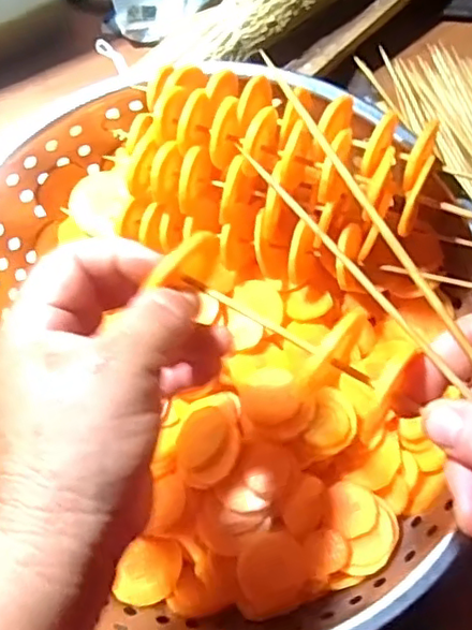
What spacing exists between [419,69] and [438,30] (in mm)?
42

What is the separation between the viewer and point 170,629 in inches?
13.71

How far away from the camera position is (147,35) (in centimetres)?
49.8

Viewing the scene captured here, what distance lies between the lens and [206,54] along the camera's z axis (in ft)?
1.406

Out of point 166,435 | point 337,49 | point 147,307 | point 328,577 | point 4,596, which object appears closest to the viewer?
point 4,596

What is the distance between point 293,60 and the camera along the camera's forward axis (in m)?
0.467

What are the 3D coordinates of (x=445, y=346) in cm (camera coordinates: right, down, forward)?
(8.0, 1.2, 24.8)

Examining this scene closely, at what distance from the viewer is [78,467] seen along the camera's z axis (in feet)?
0.701

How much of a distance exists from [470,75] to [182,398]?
0.332 m

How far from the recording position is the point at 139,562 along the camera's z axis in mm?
363

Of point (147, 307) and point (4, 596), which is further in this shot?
point (147, 307)

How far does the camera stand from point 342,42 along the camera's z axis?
46.5cm

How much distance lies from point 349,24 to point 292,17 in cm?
5.2

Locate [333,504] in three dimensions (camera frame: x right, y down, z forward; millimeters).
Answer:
(53, 104, 358)

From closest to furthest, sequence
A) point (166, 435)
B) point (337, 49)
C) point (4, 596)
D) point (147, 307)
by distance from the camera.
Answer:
point (4, 596) → point (147, 307) → point (166, 435) → point (337, 49)

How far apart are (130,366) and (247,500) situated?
15.4cm

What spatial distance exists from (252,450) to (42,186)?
0.215 metres

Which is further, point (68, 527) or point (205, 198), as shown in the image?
point (205, 198)

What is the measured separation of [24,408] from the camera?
8.70 inches

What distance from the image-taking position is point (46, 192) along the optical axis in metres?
0.417

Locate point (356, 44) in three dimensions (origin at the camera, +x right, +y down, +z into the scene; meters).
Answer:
(0.089, -0.200, 0.470)

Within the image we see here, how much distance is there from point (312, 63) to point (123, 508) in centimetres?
35.9

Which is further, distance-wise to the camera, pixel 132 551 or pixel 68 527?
pixel 132 551
